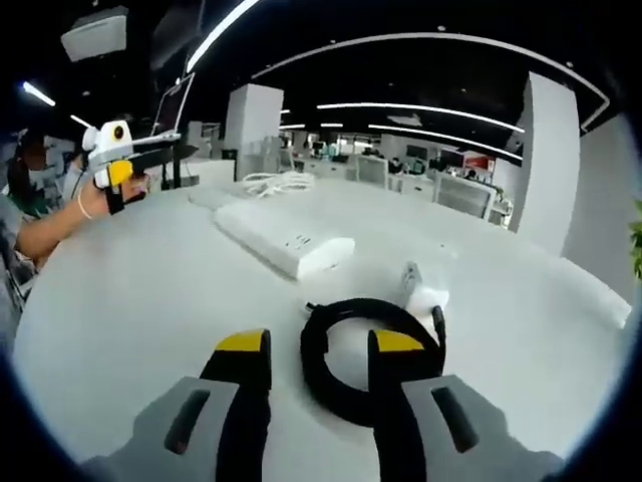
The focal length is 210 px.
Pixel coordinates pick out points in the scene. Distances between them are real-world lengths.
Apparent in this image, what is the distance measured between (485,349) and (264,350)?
178mm

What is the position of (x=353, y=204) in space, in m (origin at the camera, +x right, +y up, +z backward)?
(0.087, 0.094, -0.550)

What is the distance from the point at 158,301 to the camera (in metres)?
0.142

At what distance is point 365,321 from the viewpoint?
0.158 m

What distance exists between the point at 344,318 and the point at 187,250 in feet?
0.685

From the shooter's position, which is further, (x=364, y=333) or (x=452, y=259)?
(x=452, y=259)

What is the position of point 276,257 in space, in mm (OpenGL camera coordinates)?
(-45, -18, -214)

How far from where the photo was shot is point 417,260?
0.893 feet

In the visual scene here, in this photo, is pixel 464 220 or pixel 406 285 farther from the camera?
pixel 464 220

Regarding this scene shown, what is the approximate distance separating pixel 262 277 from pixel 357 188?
0.729 m

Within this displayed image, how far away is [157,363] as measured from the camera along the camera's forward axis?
91mm

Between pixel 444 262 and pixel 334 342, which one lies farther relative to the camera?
pixel 444 262

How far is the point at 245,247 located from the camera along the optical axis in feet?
0.836

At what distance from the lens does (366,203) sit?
577 mm

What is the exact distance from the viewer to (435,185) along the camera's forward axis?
133.3cm

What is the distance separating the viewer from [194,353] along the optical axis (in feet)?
0.353

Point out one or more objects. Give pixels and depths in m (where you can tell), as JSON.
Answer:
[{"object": "small white charger block", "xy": [421, 292], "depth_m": 0.143}, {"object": "white desk", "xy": [121, 292]}, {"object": "coiled black charger cable", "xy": [363, 351]}]

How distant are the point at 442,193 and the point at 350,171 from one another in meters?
1.532
